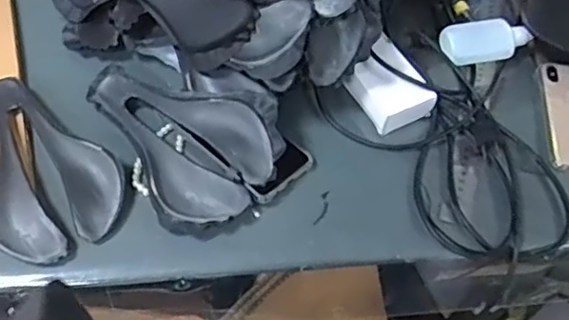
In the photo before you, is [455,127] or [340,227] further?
[455,127]

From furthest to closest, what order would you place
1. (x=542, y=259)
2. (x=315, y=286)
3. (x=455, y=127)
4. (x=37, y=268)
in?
(x=315, y=286) > (x=455, y=127) > (x=542, y=259) > (x=37, y=268)

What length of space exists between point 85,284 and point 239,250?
0.147 m

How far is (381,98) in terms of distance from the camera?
65.4 centimetres

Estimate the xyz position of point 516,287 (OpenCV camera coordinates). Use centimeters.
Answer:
(29.2, 16.2, 78.2)

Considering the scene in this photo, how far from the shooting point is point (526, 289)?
0.783 m

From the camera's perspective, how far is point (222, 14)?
600 millimetres

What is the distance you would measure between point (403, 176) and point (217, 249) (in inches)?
8.03

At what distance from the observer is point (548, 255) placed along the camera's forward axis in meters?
0.591

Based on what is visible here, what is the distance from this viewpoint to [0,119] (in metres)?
0.623

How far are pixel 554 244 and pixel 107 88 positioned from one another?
1.580 ft

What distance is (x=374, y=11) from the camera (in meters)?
0.611

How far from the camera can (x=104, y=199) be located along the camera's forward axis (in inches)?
22.52

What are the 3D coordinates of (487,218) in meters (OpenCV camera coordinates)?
(0.194, 0.057, 0.594)

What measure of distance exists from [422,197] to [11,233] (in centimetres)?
39.8

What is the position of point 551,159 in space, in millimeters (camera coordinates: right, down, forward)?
(272, 0, 638)

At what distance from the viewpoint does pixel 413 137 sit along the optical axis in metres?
0.652

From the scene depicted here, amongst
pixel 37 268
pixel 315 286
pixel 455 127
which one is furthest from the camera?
pixel 315 286

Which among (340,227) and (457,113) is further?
(457,113)

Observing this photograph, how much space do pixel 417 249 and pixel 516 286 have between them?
0.269m

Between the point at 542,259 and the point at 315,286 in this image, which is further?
the point at 315,286

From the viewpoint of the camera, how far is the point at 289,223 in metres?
0.595

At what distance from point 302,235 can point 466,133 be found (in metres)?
0.212
